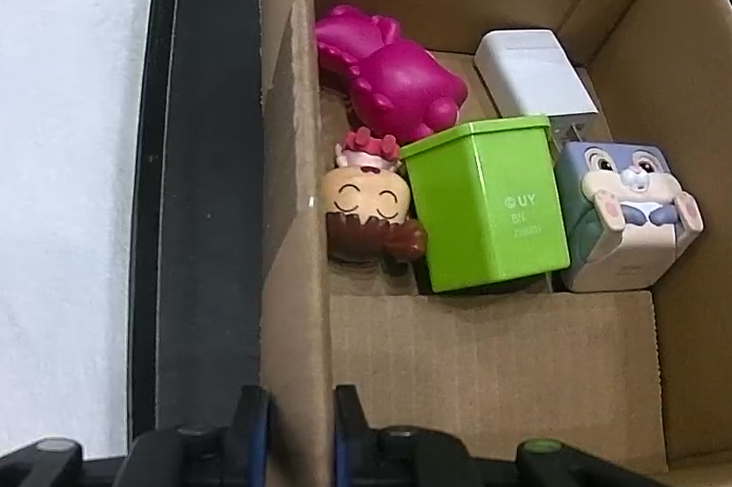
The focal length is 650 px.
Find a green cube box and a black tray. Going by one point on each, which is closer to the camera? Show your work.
Green cube box: pixel (486, 206), depth ≈ 19.2 cm
Black tray: pixel (204, 154), depth ≈ 25.3 cm
Depths: 19.2 < 25.3
Closer: green cube box
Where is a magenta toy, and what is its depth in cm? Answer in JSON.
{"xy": [386, 80], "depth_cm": 21.9}
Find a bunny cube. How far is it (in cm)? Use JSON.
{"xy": [626, 210], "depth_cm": 20.0}
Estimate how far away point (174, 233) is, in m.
0.240
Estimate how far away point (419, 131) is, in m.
0.221
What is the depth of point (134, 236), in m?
0.211
